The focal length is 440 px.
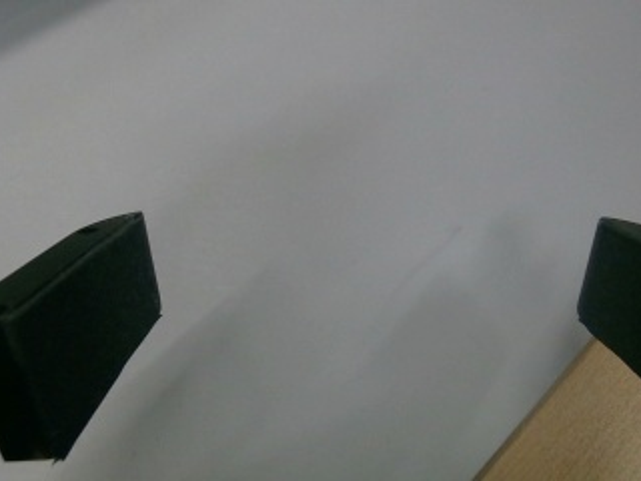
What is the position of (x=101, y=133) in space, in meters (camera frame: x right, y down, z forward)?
(-0.073, -0.036, 0.146)

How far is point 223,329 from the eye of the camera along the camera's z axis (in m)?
0.115

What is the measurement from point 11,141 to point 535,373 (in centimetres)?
17.5

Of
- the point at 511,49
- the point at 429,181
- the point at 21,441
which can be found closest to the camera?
the point at 21,441

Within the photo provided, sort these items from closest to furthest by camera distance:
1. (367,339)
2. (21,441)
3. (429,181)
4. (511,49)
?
(21,441) → (367,339) → (429,181) → (511,49)

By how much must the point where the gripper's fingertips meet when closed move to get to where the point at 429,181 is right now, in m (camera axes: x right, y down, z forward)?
(0.019, -0.025, 0.022)

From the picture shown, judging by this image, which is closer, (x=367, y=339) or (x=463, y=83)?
(x=367, y=339)

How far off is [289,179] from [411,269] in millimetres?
47

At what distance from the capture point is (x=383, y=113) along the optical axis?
14.6 cm

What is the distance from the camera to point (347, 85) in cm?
15.2

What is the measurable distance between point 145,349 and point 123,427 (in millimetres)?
19

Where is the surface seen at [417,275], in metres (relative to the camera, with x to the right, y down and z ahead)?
(0.027, 0.010, 0.120)

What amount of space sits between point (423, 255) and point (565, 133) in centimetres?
6.8

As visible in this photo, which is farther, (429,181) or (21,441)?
(429,181)

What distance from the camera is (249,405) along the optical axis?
10.7 centimetres

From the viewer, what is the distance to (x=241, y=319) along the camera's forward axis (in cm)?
11.6

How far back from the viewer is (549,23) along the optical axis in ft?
0.528

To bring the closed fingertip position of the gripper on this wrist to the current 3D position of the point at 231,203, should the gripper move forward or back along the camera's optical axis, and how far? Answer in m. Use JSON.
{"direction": "forward", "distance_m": 0.021}

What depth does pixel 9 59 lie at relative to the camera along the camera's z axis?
0.535 ft

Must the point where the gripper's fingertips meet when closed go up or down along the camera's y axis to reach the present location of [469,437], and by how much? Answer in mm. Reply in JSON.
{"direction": "down", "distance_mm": 41}

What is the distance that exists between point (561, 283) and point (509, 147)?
4.7 cm

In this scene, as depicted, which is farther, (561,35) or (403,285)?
(561,35)

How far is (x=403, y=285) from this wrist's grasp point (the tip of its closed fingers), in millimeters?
12

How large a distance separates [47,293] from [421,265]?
0.090 m

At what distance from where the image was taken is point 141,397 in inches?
4.28

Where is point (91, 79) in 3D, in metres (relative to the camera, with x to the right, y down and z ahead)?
(-0.082, -0.058, 0.157)

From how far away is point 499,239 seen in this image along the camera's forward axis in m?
0.124
